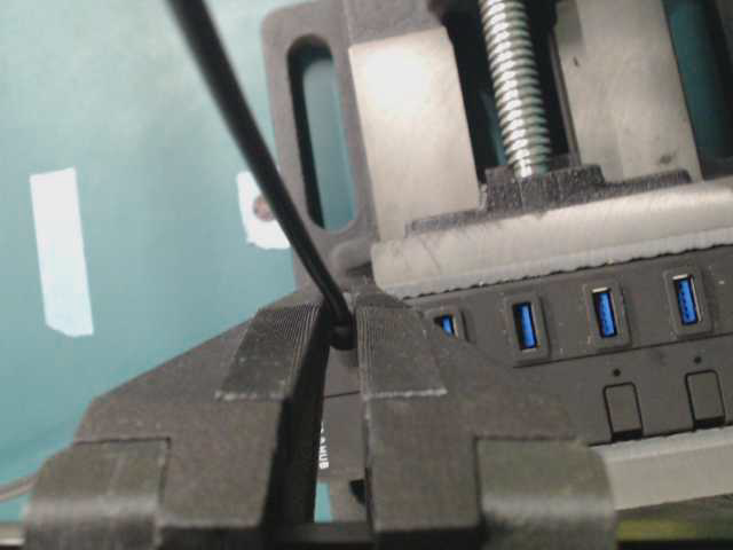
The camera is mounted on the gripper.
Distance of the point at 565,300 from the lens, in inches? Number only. 7.7
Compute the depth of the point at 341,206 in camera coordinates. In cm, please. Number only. 26.6
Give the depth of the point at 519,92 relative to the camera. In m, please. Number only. 0.215
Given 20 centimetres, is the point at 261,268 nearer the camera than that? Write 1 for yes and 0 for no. 0
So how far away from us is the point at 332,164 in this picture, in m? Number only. 0.268
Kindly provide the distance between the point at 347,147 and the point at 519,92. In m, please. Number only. 0.067
